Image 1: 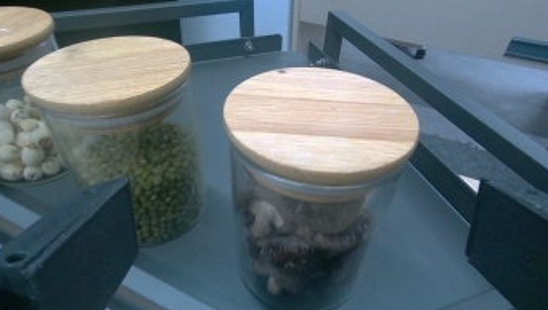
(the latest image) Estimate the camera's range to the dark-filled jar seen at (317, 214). About 4.2 inches
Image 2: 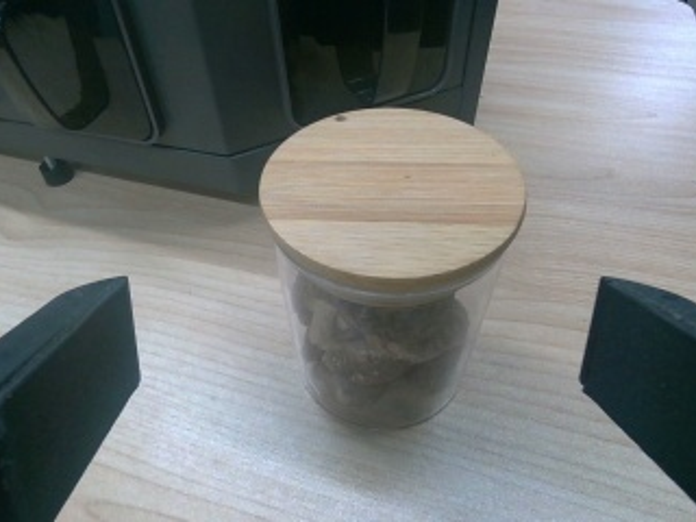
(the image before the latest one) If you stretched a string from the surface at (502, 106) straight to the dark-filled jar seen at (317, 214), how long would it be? About 75.1 inches
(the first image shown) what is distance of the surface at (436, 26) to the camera About 53.0 inches
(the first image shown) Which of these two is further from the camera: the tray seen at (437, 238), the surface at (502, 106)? The surface at (502, 106)
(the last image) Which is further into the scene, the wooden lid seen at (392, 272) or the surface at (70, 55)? The surface at (70, 55)
